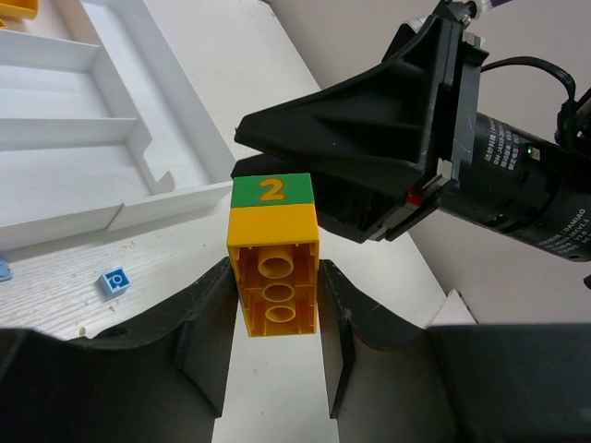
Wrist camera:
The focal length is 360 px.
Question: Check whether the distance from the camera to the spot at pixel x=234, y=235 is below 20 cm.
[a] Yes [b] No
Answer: [a] Yes

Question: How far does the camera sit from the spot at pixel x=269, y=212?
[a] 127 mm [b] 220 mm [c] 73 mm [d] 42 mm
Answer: [a] 127 mm

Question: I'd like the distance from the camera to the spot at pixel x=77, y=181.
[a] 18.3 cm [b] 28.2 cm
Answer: [b] 28.2 cm

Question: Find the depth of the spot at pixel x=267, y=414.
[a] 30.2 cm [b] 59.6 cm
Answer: [a] 30.2 cm

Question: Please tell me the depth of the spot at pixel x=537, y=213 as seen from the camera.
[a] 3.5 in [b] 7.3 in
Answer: [b] 7.3 in

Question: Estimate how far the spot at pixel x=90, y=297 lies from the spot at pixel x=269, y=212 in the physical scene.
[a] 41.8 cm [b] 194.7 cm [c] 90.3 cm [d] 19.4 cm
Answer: [d] 19.4 cm

